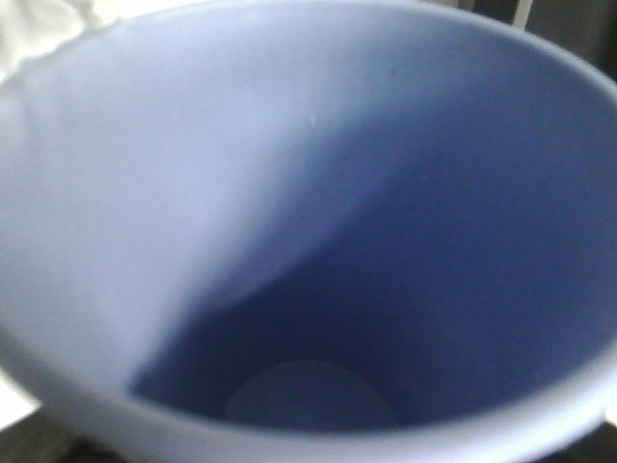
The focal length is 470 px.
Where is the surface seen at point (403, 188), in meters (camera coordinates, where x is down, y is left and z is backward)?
(-0.008, -0.023, -0.119)

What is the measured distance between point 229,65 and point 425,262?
0.220ft

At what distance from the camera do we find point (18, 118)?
77mm

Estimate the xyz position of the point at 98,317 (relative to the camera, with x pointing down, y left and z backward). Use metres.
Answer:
(0.018, 0.040, -0.089)

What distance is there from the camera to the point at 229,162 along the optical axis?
0.376 ft

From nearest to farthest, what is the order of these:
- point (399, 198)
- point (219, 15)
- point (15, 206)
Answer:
point (15, 206), point (219, 15), point (399, 198)

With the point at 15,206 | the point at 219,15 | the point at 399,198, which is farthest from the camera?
the point at 399,198

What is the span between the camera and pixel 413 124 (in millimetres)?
111

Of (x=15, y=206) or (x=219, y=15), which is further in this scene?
(x=219, y=15)

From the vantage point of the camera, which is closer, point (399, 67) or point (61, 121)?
point (61, 121)

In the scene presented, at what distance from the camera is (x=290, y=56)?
106 mm

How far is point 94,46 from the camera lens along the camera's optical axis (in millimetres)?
88

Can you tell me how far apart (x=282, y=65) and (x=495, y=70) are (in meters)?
0.045

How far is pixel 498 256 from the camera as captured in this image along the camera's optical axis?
0.102 m

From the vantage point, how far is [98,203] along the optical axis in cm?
9.3

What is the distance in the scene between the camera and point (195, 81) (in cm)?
10.2

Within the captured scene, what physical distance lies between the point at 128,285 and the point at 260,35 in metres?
0.060

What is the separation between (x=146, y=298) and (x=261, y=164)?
42 millimetres

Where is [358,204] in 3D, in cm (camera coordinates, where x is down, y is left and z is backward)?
(-0.4, -1.2, -12.6)

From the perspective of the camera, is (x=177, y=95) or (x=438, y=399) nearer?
(x=177, y=95)

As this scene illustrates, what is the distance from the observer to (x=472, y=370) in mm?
108

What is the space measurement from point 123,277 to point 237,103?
4.6cm

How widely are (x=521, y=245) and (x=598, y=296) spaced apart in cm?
2.2
